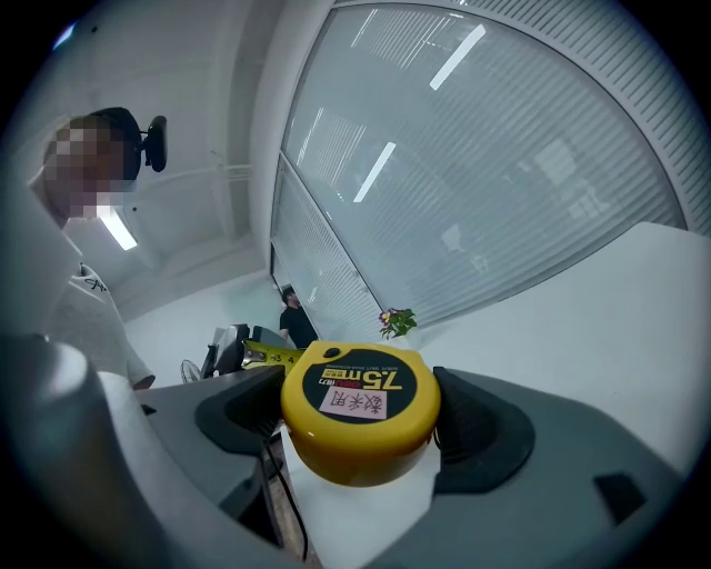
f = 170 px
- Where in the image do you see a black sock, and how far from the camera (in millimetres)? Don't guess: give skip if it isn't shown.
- skip
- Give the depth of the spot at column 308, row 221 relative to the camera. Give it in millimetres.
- 1090 millimeters
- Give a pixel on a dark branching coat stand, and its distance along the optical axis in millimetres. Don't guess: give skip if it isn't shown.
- skip
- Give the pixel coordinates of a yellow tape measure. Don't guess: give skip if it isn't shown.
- column 357, row 392
